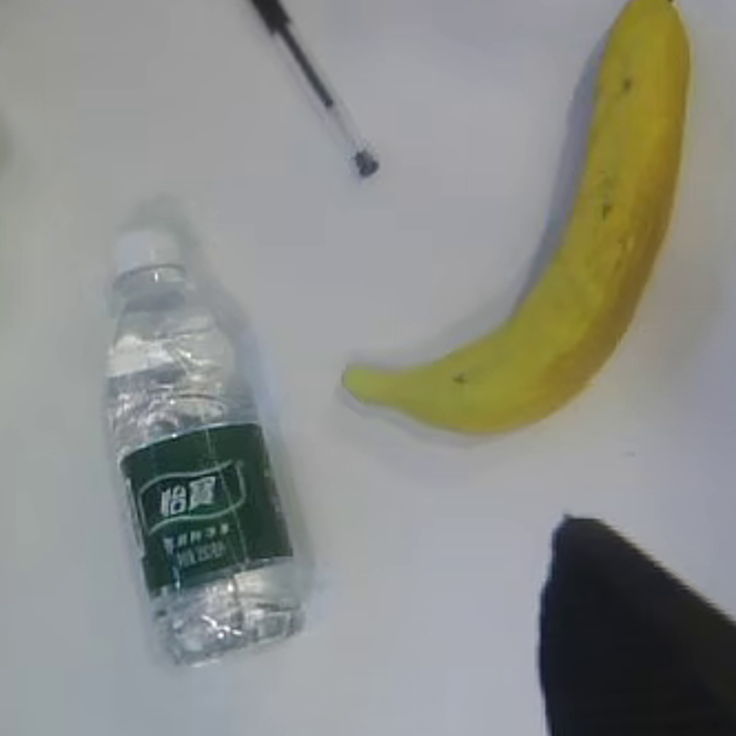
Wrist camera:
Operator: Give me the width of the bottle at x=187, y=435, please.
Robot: 5.9 cm
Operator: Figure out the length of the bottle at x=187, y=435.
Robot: 17.5 cm
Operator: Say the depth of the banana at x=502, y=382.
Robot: 40.5 cm
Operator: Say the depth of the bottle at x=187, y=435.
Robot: 42.5 cm
